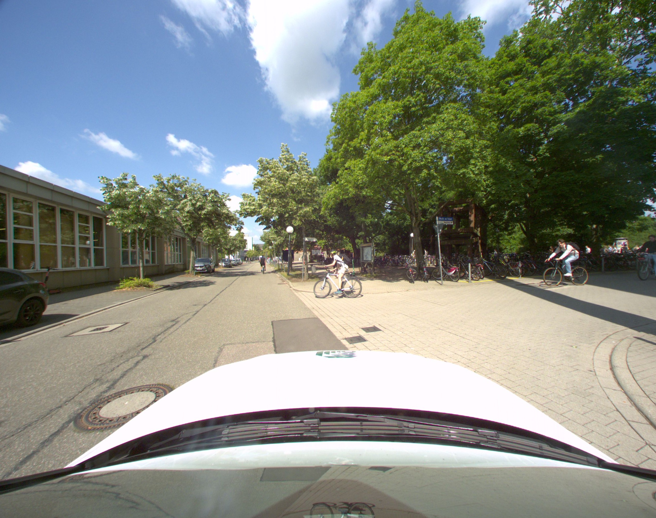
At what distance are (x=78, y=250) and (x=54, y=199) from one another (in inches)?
124

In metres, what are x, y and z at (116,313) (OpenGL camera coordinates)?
(-6.50, -1.66, -7.39)

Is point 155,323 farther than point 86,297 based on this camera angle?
No

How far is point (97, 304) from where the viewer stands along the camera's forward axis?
852 cm

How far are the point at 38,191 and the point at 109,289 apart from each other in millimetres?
5259

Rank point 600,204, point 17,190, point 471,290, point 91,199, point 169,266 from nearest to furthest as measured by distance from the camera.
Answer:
point 471,290 → point 17,190 → point 600,204 → point 91,199 → point 169,266

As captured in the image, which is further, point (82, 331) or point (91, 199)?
point (91, 199)

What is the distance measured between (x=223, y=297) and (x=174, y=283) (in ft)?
30.1

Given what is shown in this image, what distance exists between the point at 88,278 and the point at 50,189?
16.6 ft

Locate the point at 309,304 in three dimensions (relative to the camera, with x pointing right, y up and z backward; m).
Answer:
(-0.74, -1.51, -7.95)

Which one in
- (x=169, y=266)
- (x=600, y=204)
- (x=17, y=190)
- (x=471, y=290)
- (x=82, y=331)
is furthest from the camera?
(x=169, y=266)

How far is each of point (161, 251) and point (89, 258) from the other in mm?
9067

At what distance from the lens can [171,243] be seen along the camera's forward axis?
87.4 ft

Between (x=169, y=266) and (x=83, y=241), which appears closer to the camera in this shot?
(x=83, y=241)

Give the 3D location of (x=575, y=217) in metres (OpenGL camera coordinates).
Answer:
(14.00, 2.27, -14.12)

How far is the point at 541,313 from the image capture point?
5.65 meters

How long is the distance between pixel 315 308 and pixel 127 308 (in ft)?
20.4

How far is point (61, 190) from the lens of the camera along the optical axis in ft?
37.0

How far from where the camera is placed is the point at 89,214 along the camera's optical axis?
1398cm

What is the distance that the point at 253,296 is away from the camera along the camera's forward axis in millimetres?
9954

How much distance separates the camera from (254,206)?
68.2ft

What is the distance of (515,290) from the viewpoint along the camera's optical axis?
334 inches

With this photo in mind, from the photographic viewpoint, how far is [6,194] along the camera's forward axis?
9447mm
